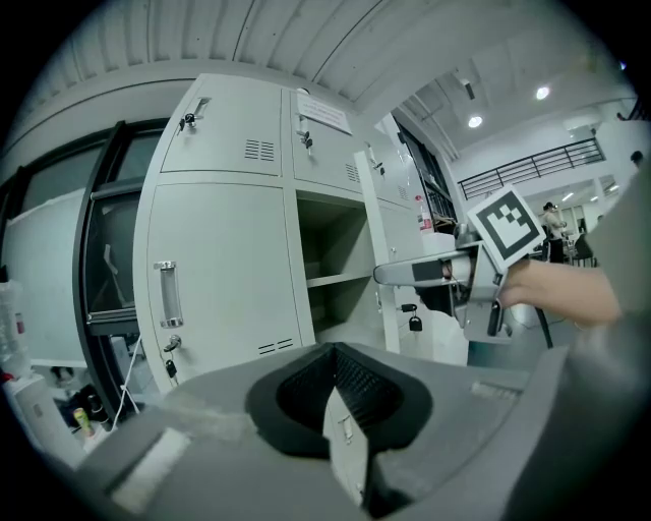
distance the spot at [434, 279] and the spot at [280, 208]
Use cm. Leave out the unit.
29.6
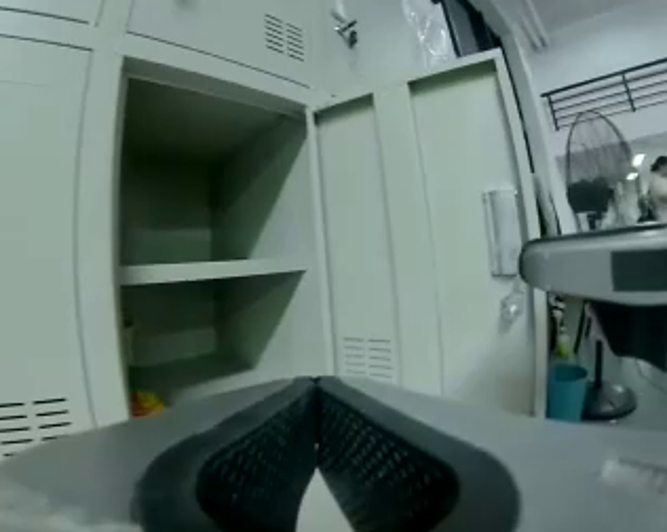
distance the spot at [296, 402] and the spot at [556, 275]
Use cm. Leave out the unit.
13.3
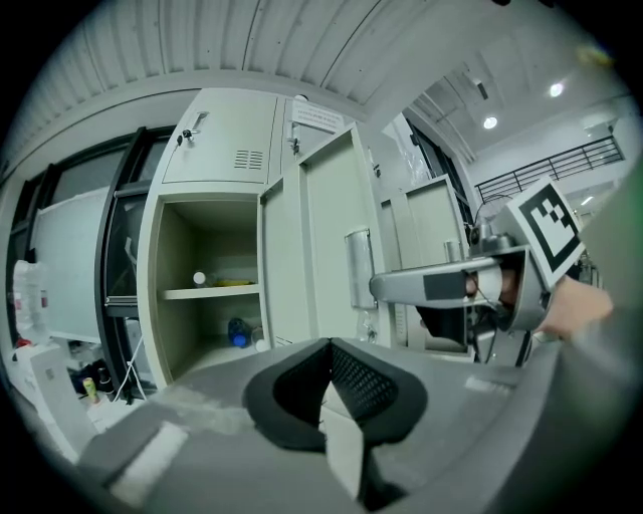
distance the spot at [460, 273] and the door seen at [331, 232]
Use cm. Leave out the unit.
15.3
